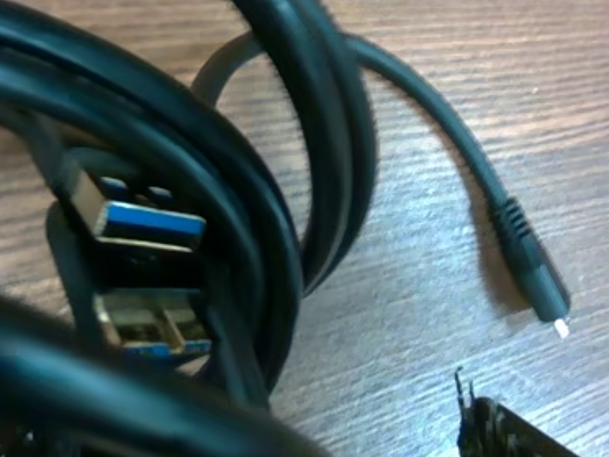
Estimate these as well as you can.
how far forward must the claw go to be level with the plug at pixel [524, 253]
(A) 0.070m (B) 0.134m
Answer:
(A)
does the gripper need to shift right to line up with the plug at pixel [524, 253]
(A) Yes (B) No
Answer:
(A)
